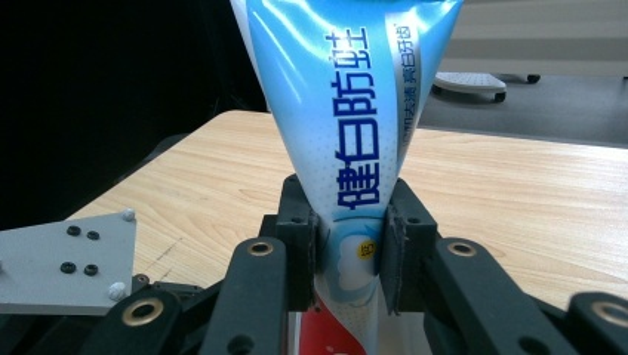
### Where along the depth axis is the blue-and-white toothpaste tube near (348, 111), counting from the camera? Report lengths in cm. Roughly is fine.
Looks like 7 centimeters.

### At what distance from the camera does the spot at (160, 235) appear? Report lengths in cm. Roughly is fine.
Close to 31 centimeters.

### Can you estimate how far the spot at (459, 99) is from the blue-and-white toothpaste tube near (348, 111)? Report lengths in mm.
Looks like 1967 millimeters.

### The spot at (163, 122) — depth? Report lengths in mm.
Its depth is about 1464 millimeters.

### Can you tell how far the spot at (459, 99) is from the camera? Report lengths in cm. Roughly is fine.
I'd estimate 181 centimeters.

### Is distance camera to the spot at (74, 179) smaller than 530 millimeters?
No

